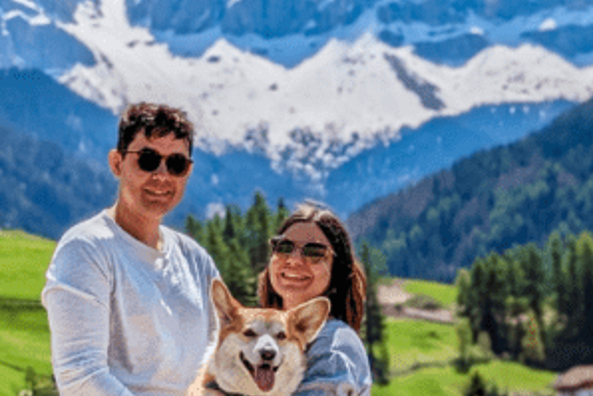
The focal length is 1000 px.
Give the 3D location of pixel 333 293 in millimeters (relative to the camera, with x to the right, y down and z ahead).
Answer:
(291, 775, 8242)

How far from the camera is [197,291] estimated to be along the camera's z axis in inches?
316

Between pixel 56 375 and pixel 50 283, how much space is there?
669 millimetres

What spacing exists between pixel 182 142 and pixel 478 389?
5080 cm

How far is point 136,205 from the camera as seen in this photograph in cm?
779

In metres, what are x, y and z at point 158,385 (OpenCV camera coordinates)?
(-1.05, 1.42, 7.55)

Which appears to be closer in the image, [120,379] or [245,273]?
[120,379]

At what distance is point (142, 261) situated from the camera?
7.63 m

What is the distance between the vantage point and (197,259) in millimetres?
8381

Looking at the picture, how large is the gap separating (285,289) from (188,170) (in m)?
1.26

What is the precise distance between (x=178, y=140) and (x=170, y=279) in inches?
43.9

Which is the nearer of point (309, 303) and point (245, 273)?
point (309, 303)

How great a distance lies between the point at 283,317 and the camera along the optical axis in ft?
24.0

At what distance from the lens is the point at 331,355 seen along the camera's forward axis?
7.42 meters

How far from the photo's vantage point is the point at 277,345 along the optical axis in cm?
715

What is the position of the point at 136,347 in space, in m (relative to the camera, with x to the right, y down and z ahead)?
(-1.20, 1.12, 7.48)

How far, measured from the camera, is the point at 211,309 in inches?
327

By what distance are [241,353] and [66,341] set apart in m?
1.26

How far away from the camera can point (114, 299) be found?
746cm

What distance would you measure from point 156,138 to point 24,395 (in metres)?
58.6
